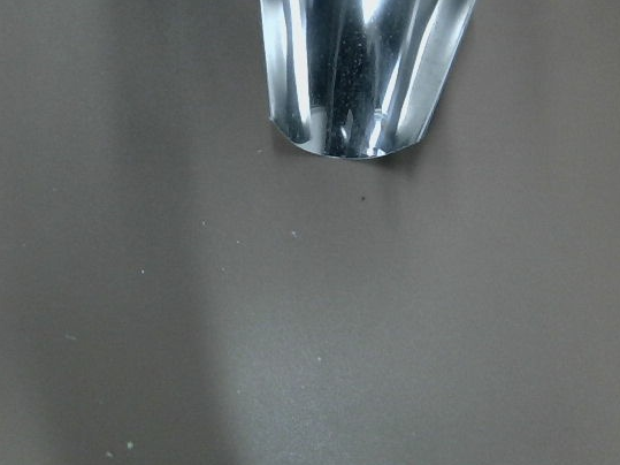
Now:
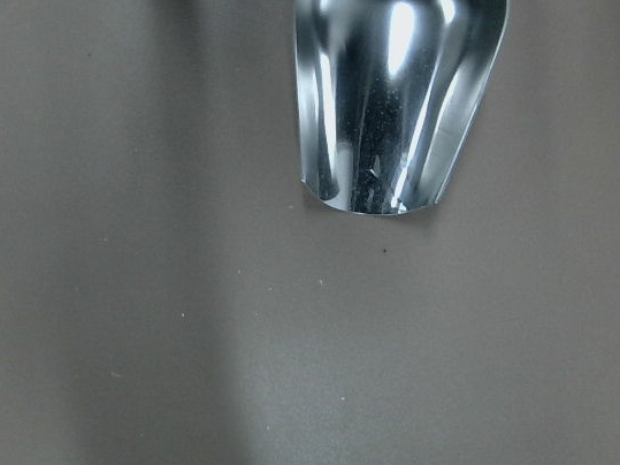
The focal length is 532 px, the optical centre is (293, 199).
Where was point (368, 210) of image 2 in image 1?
[345, 153]
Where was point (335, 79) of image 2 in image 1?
[304, 9]
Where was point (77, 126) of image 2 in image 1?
[18, 62]
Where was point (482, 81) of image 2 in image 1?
[469, 3]
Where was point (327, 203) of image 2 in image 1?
[299, 146]
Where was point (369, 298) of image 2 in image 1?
[347, 251]
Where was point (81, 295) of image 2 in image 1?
[29, 251]
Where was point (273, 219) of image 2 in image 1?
[240, 165]
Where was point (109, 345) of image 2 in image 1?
[63, 306]
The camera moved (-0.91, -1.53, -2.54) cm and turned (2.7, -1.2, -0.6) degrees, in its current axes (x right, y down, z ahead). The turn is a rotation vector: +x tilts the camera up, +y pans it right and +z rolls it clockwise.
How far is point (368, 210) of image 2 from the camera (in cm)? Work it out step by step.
Same point in image 1: (345, 153)
Lens distortion: small
Without the rotation = (345, 153) rotated by (-2.7, 1.2, 0.6) degrees = (356, 179)
Shift in y = 179 - 210 = -31 px
Pixels from centre = 179 - 199 = -20 px
Depth = (focal length · move down - pixels from centre · move ahead) / shift = (532 · (-1.53) - (-20) · (-2.54)) / (-31) = (-813.96 - 50.8) / (-31) = -864.76 / (-31) = 27.9 cm
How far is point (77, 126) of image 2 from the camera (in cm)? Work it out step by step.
Same point in image 1: (18, 62)
Lens distortion: small
Without the rotation = (18, 62) rotated by (-2.7, 1.2, 0.6) degrees = (36, 87)
Shift in x = 36 - 77 = -41 px
Pixels from centre = 36 - 293 = -257 px
Depth = (focal length · move right - pixels from centre · move ahead) / shift = (532 · (-0.91) - (-257) · (-2.54)) / (-41) = (-484.12 - 652.78) / (-41) = -1136.9 / (-41) = 27.7 cm
